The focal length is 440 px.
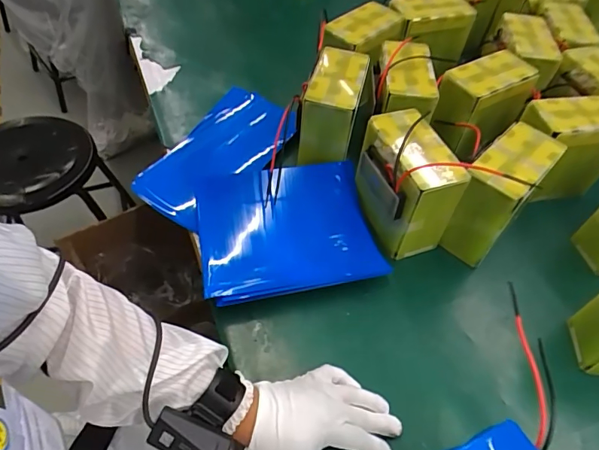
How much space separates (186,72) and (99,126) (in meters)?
0.908

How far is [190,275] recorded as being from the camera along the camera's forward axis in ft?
3.969

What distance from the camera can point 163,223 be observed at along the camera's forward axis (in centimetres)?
109.9

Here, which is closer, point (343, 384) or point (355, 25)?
point (343, 384)

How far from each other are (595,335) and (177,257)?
0.926 metres

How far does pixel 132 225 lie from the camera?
3.626ft

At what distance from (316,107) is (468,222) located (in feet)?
0.830

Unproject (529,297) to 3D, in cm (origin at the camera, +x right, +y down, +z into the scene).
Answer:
(31.5, 10.0, 60.5)

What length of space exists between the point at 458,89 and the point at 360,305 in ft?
1.138

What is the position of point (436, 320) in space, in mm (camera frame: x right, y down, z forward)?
(179, 125, 578)

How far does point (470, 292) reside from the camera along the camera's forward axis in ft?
1.960

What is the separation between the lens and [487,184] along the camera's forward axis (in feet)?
1.748

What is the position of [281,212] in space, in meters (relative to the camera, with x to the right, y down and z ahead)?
(-0.025, -0.017, 0.599)

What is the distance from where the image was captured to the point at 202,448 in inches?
15.20

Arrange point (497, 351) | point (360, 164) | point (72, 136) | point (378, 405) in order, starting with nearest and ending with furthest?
1. point (378, 405)
2. point (497, 351)
3. point (360, 164)
4. point (72, 136)

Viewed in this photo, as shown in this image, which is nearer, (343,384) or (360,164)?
(343,384)

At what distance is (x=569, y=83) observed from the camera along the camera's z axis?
0.728 m

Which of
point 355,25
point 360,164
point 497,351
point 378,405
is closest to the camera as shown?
point 378,405

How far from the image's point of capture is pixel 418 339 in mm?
561

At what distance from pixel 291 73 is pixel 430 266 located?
1.521 feet

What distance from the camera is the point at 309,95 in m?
0.620

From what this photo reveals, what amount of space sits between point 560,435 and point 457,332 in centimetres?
15.0

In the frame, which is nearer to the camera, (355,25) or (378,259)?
(378,259)
